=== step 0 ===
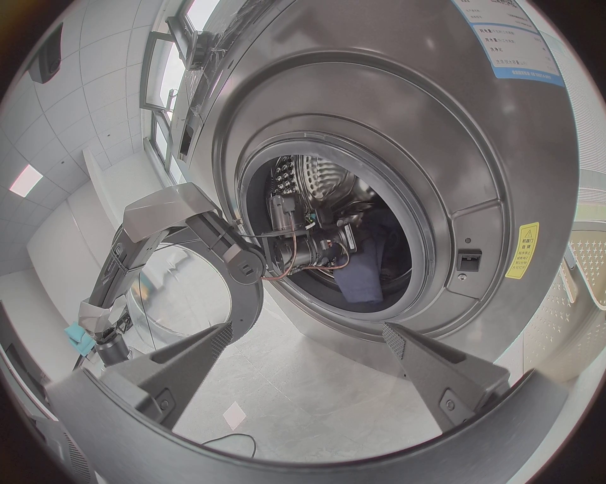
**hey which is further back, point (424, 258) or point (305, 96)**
Point (424, 258).

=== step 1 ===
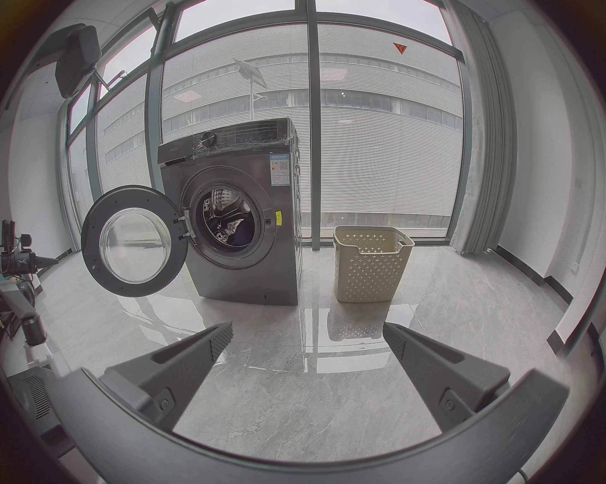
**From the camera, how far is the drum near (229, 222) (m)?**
0.680 m.

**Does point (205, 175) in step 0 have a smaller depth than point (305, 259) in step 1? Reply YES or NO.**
YES.

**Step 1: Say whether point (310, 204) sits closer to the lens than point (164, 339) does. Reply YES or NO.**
NO.

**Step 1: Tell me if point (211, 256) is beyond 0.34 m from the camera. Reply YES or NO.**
YES.

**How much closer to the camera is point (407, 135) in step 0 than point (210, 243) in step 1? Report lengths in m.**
0.607 m.

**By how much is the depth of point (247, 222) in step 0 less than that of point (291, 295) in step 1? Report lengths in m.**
0.463 m.

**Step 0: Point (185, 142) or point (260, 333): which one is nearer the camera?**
Point (185, 142).

